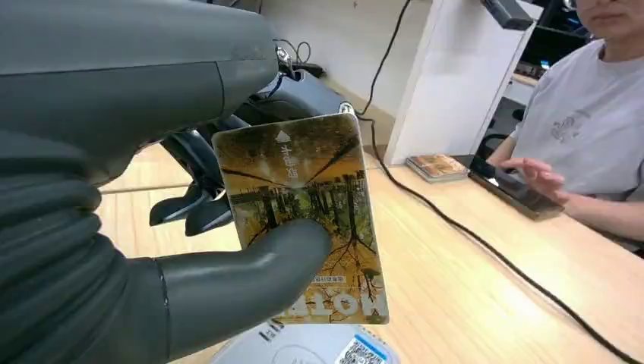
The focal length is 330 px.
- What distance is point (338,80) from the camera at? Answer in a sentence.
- Its depth is about 33.1 in.
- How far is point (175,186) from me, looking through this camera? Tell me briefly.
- Depth: 13.9 in.
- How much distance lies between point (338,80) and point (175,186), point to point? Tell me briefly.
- Estimated: 23.2 in.
